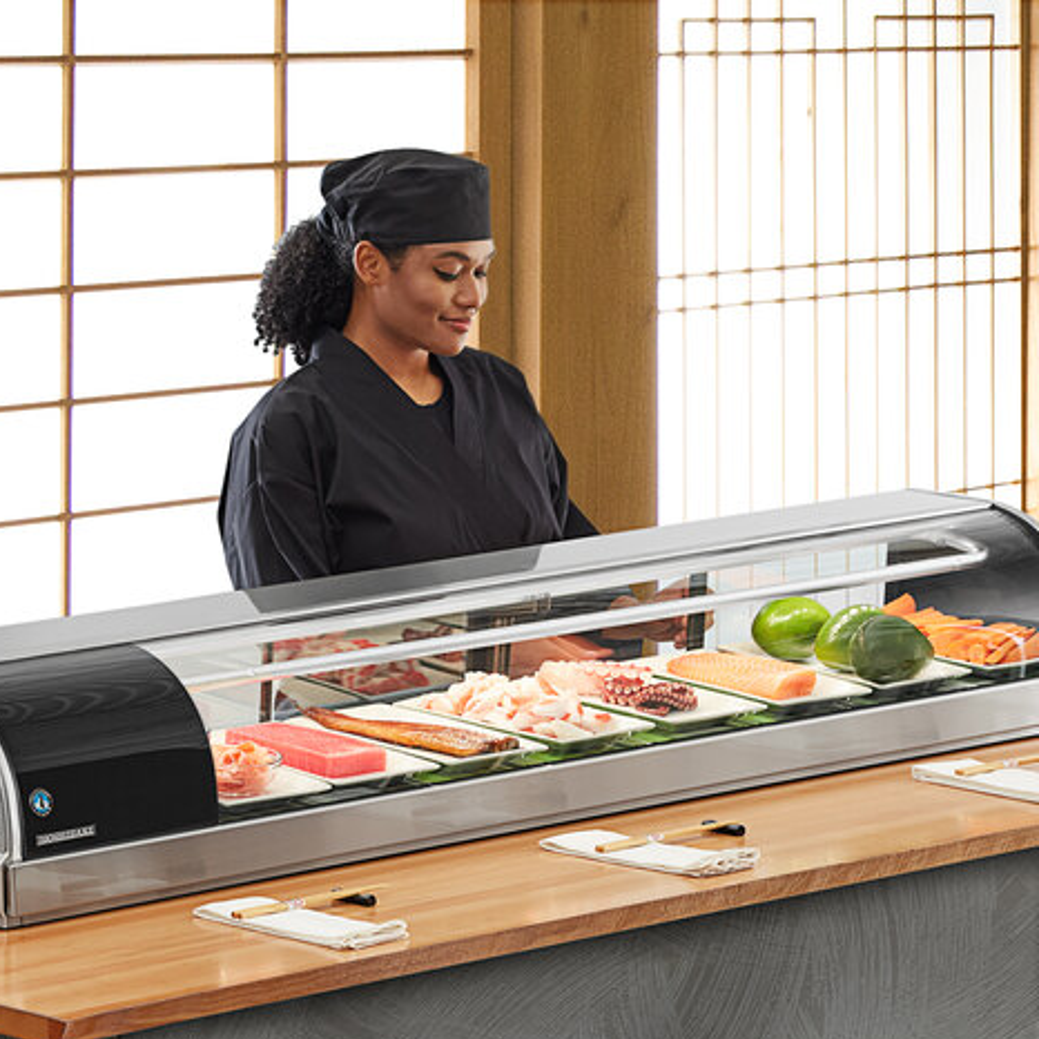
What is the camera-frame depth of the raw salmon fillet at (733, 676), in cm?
562.0
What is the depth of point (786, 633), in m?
5.781
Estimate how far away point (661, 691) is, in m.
5.469
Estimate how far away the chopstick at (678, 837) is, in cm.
506.3
